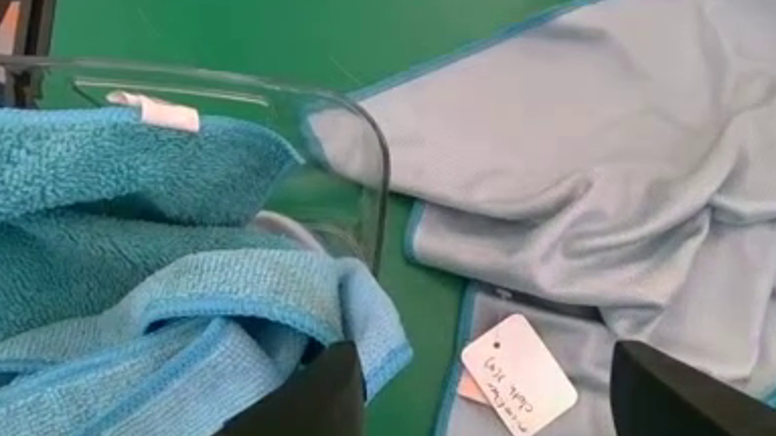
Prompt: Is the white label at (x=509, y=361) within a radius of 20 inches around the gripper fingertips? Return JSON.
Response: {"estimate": true}

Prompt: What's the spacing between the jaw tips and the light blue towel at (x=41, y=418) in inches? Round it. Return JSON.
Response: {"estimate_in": 6}

